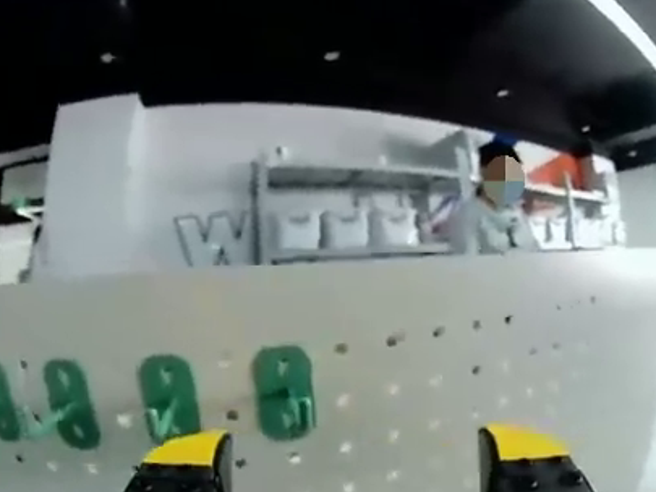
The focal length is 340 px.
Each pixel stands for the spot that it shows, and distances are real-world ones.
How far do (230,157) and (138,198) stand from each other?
30.70 inches

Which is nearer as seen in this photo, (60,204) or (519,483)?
(519,483)

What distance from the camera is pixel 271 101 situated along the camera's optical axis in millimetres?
2601

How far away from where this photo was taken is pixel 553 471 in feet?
0.213

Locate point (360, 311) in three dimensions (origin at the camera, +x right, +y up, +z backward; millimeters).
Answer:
(15, -30, -153)

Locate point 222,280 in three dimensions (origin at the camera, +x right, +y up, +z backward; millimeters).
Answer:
(-44, -14, -138)

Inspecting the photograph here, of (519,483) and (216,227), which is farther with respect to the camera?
(216,227)

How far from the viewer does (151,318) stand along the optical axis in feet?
0.420

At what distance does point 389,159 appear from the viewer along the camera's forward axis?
2.943 m

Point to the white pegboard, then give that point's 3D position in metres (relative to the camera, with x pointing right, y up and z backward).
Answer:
(507, 363), at (0.106, -0.068, -0.175)

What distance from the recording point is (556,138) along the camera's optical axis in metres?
3.330

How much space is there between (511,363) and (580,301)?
84 millimetres

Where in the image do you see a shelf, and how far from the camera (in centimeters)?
(345, 193), 281.2 centimeters

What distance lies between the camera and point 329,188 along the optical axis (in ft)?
9.093

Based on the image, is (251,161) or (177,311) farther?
(251,161)

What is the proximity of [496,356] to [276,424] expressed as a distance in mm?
127

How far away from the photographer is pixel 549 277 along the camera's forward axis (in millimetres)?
190

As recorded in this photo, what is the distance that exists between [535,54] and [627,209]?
316.0 centimetres

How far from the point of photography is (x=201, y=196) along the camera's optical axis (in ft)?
8.142
